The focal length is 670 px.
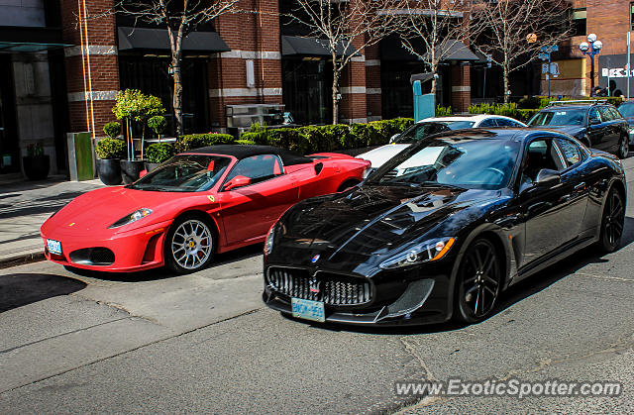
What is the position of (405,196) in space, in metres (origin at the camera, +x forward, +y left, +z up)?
(6.09, -0.81, 0.10)

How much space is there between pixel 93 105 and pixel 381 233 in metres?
13.6

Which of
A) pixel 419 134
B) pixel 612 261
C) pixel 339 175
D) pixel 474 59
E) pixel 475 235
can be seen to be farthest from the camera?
pixel 474 59

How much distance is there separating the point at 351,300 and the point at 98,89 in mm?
13926

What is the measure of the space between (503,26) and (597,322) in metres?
26.5

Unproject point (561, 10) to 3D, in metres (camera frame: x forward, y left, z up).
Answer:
(44.53, -16.23, 13.11)

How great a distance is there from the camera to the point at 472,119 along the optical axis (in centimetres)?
1384

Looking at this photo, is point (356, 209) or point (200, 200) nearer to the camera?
point (356, 209)

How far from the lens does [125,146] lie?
16844 millimetres

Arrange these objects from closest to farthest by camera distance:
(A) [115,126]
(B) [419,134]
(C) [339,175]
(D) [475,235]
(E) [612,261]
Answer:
(D) [475,235], (E) [612,261], (C) [339,175], (B) [419,134], (A) [115,126]

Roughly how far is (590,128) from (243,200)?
11569 millimetres

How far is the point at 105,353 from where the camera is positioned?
5.25 meters

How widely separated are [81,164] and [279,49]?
8.18 meters

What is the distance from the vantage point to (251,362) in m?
4.87

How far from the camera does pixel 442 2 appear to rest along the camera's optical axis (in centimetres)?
2588

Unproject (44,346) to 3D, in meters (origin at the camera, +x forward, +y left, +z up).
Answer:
(5.51, 2.24, -1.14)

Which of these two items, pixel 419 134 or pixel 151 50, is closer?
pixel 419 134

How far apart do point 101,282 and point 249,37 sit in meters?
14.8

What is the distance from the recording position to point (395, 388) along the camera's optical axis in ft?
14.1

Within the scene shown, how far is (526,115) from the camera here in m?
26.8

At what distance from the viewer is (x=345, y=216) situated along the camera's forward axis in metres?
5.74

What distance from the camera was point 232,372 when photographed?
4.68 meters
